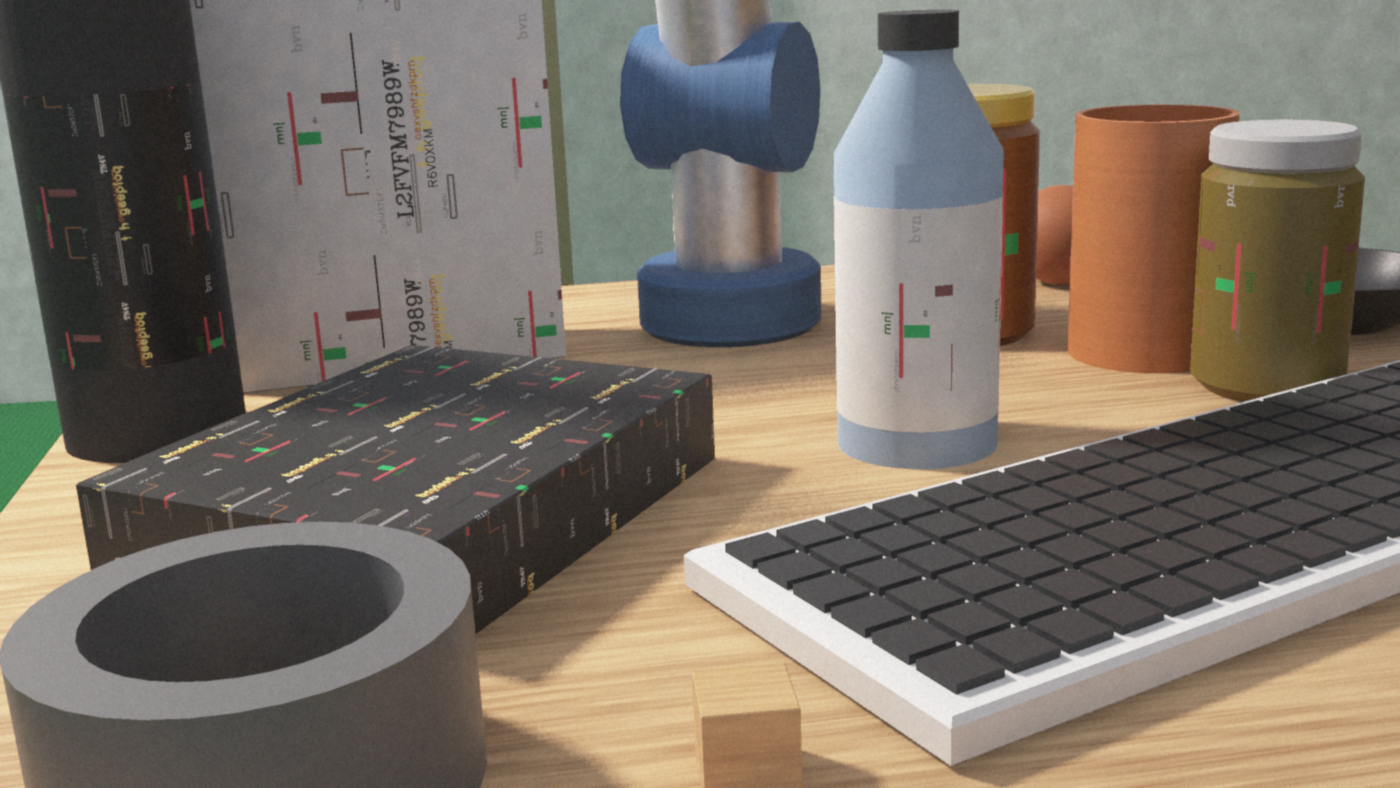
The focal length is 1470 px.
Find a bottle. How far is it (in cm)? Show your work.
Location: (918, 258)
Endpoints: (835, 239), (1001, 239)
Size in pixels = 1001 - 835 = 166 px
True size ~ 6.2 cm
Depth = focal length * true size / size in pixels = 1470 * 6.2 / 166 = 54.9 cm
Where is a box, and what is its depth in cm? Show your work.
Location: (429, 462)
Endpoints: (134, 459), (645, 509)
Size in pixels = sqrt((645 - 134)**2 + (509 - 459)**2) = 513 px
True size ~ 17.6 cm
Depth = focal length * true size / size in pixels = 1470 * 17.6 / 513 = 50.4 cm
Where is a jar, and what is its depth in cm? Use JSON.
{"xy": [1276, 256], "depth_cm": 59.9}
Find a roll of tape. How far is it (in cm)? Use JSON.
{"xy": [248, 625], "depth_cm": 39.5}
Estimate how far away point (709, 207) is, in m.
0.744
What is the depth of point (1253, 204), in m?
0.598
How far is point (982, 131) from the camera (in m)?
0.542
